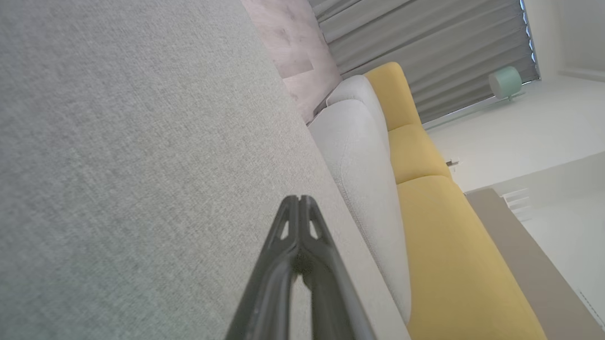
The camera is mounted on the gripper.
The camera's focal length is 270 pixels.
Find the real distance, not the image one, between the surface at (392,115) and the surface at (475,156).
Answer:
About 85.7 centimeters, straight-line.
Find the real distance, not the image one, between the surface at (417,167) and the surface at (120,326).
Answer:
About 188.8 centimeters, straight-line.
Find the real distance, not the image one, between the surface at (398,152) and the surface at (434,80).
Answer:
About 180.3 centimeters, straight-line.
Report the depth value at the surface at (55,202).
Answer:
I'd estimate 9.9 centimeters.
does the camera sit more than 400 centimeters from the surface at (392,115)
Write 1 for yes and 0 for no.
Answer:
0
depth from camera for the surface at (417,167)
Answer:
Its depth is about 180.0 centimeters.
